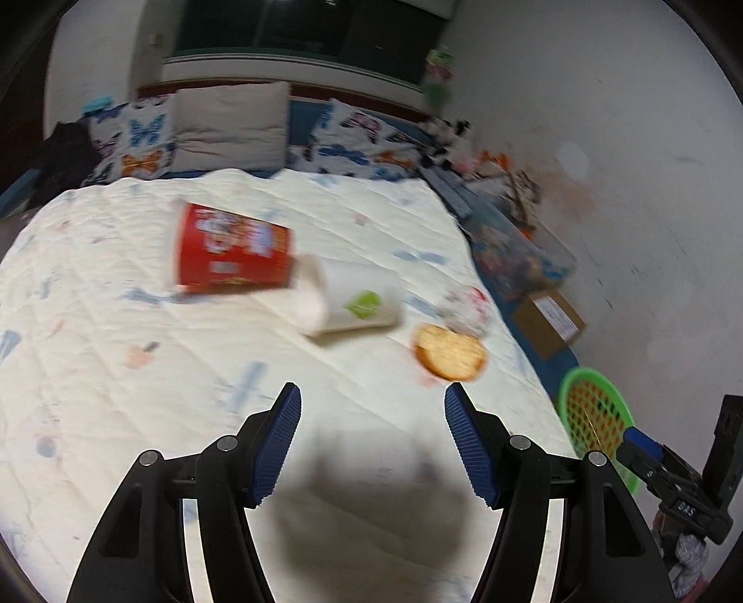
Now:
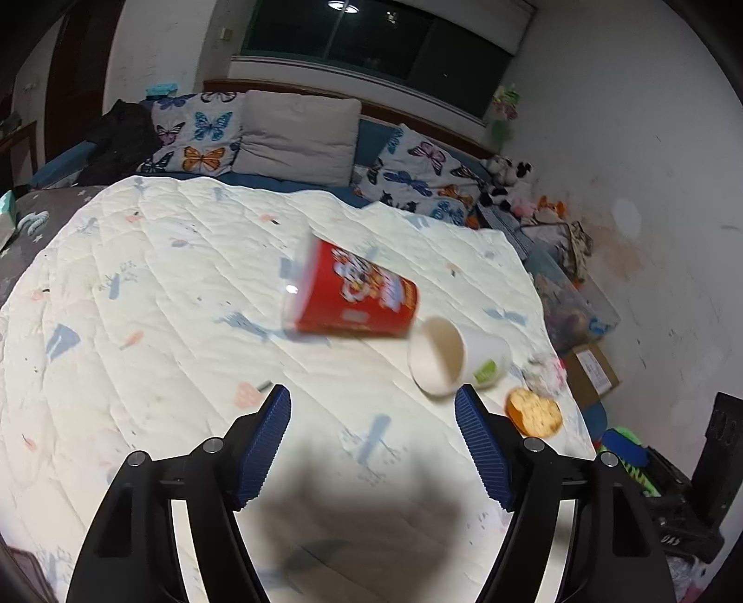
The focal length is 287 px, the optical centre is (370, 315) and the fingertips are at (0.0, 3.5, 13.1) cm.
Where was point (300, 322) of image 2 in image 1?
[181, 283]
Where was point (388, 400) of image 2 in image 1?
[266, 347]
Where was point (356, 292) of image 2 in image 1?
[221, 244]
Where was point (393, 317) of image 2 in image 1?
[265, 264]
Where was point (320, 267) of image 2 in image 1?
[186, 227]
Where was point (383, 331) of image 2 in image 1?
[264, 281]
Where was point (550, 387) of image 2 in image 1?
[469, 321]
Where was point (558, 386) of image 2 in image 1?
[479, 319]
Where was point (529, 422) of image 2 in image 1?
[446, 361]
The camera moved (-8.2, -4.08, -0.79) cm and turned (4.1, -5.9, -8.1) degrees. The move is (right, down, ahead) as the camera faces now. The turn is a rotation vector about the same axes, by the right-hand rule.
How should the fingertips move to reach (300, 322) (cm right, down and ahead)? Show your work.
In image 1: (181, 283)
Lens distortion: too large to triangulate
Depth by eye: about 23.3 cm
Right of the camera: about -5.9 cm
Down from the camera: about 0.5 cm
Offset = (right, down, depth) - fingertips = (-5.9, 0.5, 23.3) - (0.0, 3.5, 13.1) = (-5.9, -3.0, 10.2) cm
Would the fingertips close on that exact spot? no
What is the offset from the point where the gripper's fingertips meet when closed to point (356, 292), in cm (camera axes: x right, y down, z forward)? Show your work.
In image 1: (221, 244)
Lens distortion: too large to triangulate
Depth by eye: about 23.2 cm
Right of the camera = (x - centre x) * depth / focal length = (356 - 370) * 23.2 / 287 = -1.1 cm
Down from the camera = (y - centre y) * depth / focal length = (292 - 315) * 23.2 / 287 = -1.9 cm
Offset = (right, down, depth) - fingertips = (-1.1, -1.9, 23.2) - (0.0, 3.5, 13.1) = (-1.1, -5.4, 10.1) cm
Would the fingertips close on that exact spot? no
